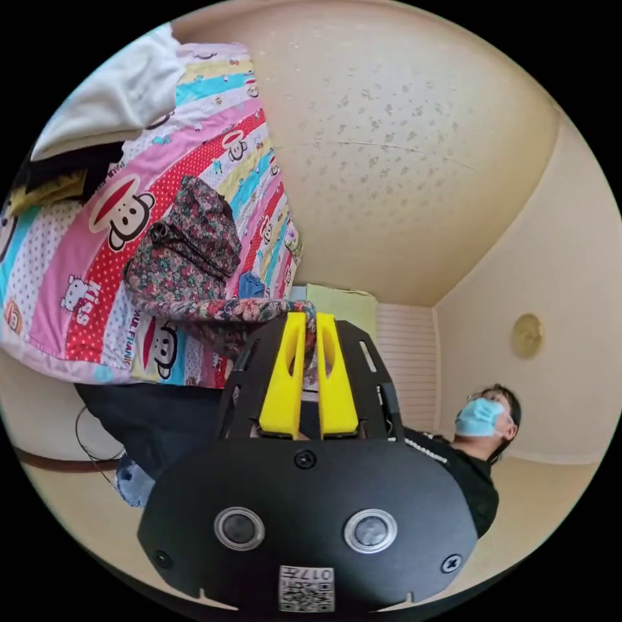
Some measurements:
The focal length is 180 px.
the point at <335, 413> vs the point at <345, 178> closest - The point at <335, 413>.
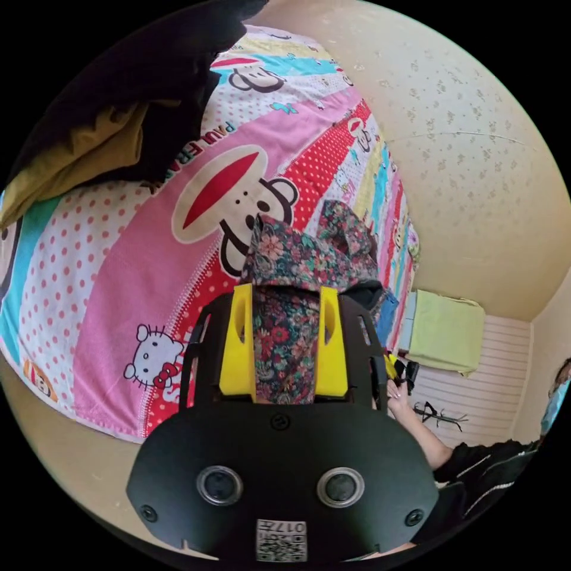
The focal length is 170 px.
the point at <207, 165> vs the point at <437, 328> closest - The point at <207, 165>.
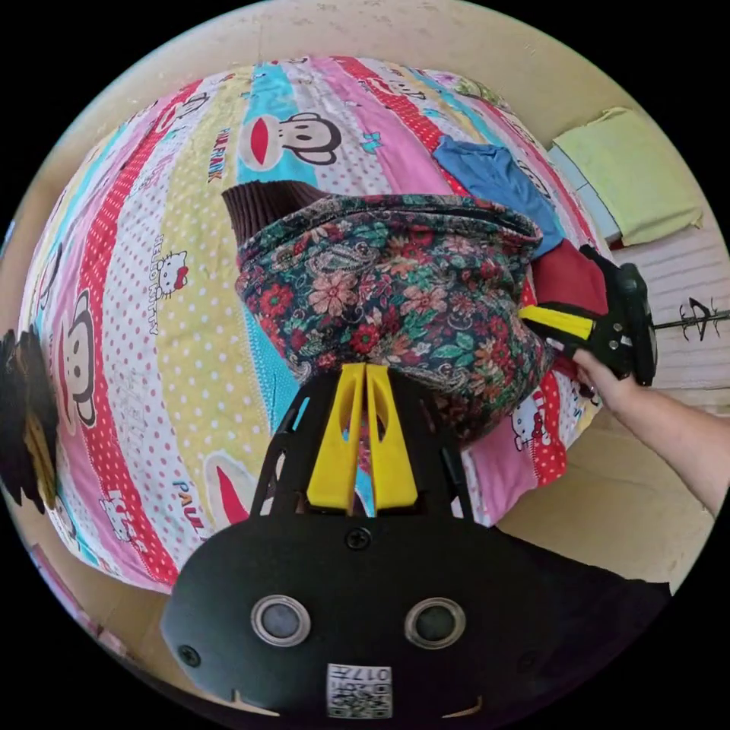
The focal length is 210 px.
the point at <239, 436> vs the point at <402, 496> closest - The point at <402, 496>.
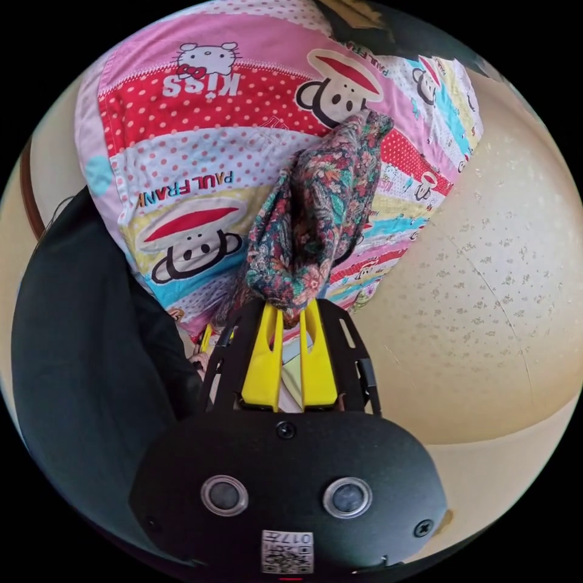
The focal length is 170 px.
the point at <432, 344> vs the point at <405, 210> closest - The point at <405, 210>.
